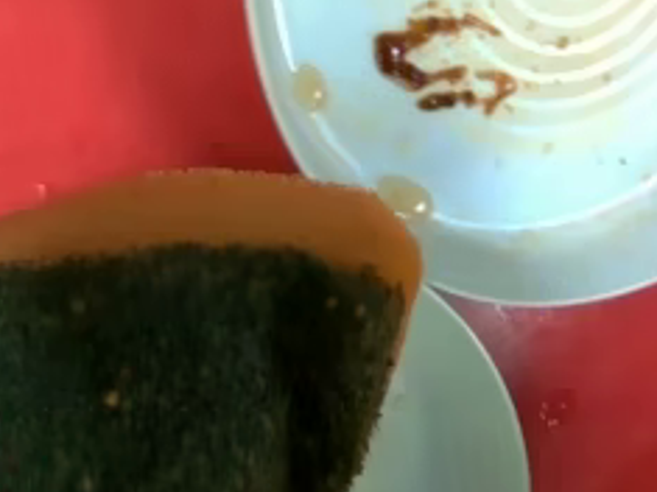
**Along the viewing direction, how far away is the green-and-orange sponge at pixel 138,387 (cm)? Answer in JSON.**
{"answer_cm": 7.4}

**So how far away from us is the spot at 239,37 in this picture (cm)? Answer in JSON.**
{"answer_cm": 22.7}

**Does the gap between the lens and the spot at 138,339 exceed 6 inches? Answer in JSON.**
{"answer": false}

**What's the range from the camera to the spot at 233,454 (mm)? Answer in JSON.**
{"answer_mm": 75}

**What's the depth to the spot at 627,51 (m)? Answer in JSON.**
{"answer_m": 0.271}

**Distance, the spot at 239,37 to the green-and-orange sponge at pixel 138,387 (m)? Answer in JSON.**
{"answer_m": 0.166}

